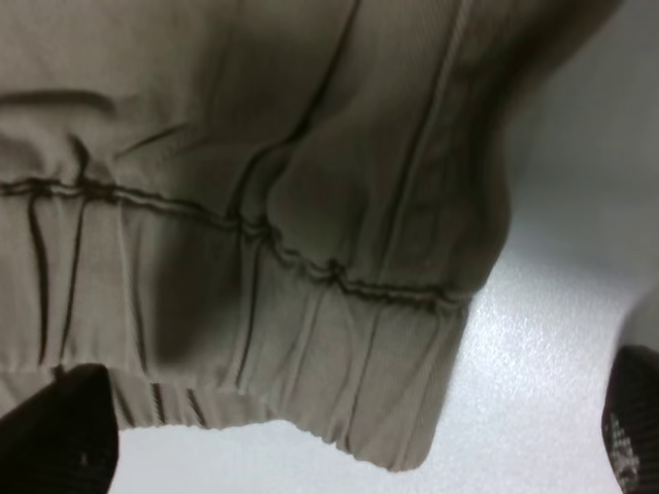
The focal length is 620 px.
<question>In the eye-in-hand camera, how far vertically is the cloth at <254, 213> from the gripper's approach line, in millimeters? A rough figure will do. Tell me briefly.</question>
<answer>35 mm up in the wrist view.</answer>
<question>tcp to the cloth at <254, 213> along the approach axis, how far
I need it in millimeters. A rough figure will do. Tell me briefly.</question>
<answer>Around 13 mm to go.</answer>
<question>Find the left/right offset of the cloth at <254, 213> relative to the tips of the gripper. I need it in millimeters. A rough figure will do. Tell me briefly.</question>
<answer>My estimate is 19 mm to the left.</answer>
